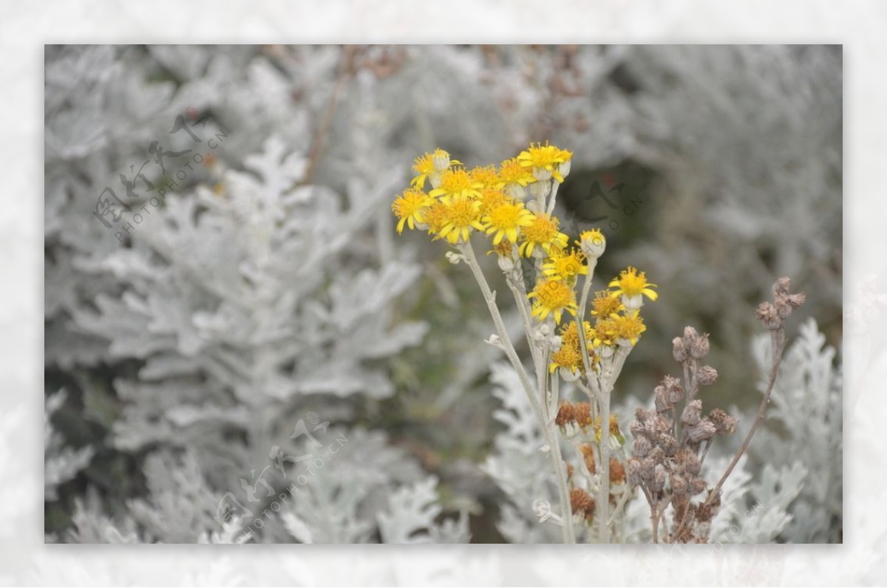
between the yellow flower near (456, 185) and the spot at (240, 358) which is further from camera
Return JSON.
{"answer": "spot at (240, 358)"}
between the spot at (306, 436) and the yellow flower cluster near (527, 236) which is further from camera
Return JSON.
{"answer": "spot at (306, 436)"}
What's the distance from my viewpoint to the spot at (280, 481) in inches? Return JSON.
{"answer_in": 40.2}
